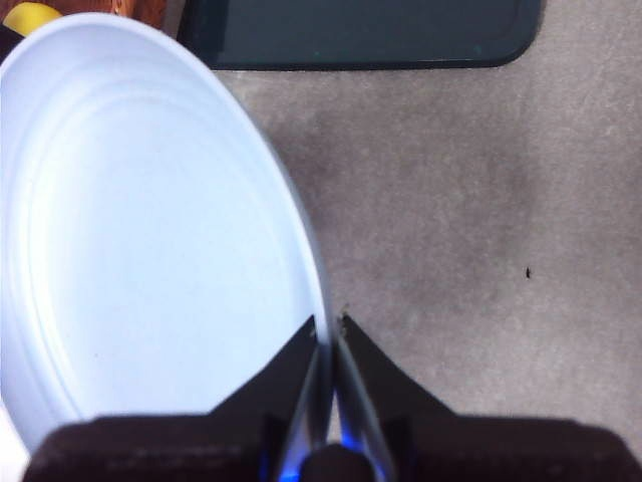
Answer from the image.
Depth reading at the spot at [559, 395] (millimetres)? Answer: 237
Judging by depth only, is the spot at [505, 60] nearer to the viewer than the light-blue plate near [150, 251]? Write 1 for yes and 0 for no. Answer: 0
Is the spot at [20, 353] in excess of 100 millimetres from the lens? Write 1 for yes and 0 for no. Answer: 1
